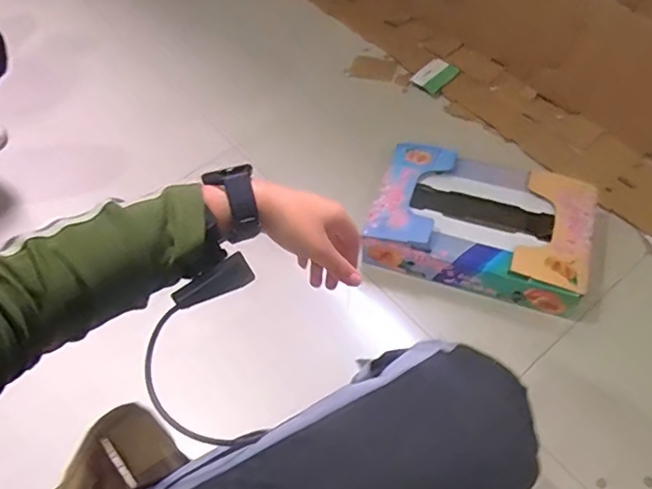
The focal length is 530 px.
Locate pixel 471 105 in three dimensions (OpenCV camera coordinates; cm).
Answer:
(34.1, -32.5, 123.8)

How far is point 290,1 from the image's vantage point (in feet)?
5.257

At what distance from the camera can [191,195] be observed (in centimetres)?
42.3

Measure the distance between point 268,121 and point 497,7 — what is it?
0.650 meters

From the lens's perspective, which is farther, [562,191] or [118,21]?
[118,21]

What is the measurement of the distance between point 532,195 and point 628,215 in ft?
0.795

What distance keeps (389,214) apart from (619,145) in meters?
0.579

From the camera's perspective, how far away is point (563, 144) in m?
1.191

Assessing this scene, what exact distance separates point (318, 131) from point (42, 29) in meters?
0.723

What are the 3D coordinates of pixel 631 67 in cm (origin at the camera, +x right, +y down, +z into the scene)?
(65.0, -37.8, 112.8)

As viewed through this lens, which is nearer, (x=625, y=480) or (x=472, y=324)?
(x=625, y=480)

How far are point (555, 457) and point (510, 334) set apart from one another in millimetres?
213

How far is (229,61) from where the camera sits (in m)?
1.689

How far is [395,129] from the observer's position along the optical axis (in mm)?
1339

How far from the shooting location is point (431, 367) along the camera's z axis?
1.419 ft

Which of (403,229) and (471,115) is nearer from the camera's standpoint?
(403,229)

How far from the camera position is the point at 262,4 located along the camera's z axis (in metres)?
1.595

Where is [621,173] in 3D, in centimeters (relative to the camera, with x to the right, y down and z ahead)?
(63.8, -15.3, 114.4)

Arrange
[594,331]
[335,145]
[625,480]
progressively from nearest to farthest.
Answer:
[625,480] < [594,331] < [335,145]

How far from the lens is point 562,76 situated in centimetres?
124.2

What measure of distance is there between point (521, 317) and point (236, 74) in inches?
45.25

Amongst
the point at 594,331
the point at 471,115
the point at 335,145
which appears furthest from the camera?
the point at 335,145

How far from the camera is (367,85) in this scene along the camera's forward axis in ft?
4.425
